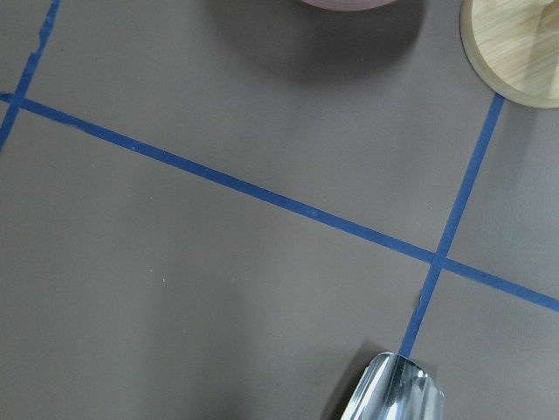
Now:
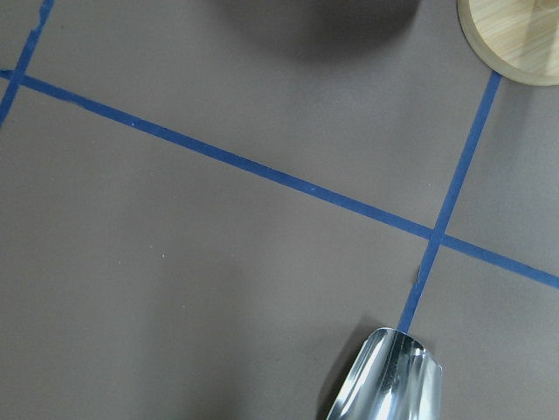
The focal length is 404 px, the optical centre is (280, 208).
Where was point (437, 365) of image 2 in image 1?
[438, 391]
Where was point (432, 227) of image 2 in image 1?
[434, 250]
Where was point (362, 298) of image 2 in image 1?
[363, 323]
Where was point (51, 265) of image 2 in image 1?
[51, 289]
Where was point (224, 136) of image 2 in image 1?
[224, 160]
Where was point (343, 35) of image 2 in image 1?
[345, 57]
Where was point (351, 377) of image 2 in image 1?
[352, 403]
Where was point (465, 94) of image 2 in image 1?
[468, 117]
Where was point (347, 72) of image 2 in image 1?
[348, 94]
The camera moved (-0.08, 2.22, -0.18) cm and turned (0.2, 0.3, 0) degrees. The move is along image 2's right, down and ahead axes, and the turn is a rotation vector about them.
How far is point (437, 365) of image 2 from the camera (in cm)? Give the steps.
In image 1: (438, 391)
Lens distortion: small
With the camera's turn undone = (438, 391) rotated by (-0.2, -0.3, 0) degrees = (436, 392)
Disparity in y = 392 - 365 = 27 px
Pixels from centre = 392 - 208 = 184 px
Depth = (focal length * move down - pixels from centre * move ahead) / disparity = (404 * 2.22 - 184 * (-0.18)) / 27 = (896.88 - (-33.12)) / 27 = 930 / 27 = 34.4 cm
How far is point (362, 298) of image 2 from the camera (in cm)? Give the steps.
In image 1: (363, 323)
Lens distortion: small
With the camera's turn undone = (363, 323) rotated by (-0.2, -0.3, 0) degrees = (361, 324)
Disparity in y = 324 - 298 = 26 px
Pixels from centre = 324 - 208 = 116 px
Depth = (focal length * move down - pixels from centre * move ahead) / disparity = (404 * 2.22 - 116 * (-0.18)) / 26 = (896.88 - (-20.88)) / 26 = 917.76 / 26 = 35.3 cm
